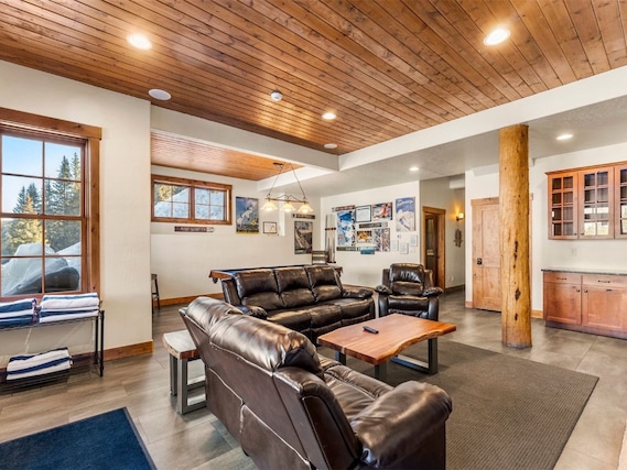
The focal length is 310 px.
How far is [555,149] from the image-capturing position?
4841 mm

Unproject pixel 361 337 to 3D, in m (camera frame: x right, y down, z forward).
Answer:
(0.43, 0.91, 2.79)

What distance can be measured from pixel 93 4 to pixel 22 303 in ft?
8.43

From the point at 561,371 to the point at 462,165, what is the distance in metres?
3.76

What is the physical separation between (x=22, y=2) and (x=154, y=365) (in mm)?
3263

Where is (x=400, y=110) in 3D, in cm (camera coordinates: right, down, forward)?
(112, -160, 404)

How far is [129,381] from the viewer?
2922 mm

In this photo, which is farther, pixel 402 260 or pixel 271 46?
pixel 402 260

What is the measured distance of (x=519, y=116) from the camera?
377 centimetres

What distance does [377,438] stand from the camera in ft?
3.80

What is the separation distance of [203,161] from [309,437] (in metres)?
5.92

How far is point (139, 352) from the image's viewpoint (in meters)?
3.62

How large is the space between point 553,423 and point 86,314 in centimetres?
403

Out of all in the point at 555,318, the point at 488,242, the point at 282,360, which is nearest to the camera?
the point at 282,360

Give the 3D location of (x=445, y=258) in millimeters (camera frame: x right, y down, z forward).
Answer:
(3284, 576, 7822)

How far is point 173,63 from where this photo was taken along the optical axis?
293cm

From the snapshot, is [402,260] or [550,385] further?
[402,260]

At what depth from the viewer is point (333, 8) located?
2.26 metres

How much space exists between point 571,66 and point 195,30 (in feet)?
11.5

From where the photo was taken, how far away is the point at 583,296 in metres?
4.50

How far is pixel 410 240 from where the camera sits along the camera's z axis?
7.38 metres

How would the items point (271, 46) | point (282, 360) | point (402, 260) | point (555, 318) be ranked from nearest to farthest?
1. point (282, 360)
2. point (271, 46)
3. point (555, 318)
4. point (402, 260)

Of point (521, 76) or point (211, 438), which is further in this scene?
point (521, 76)
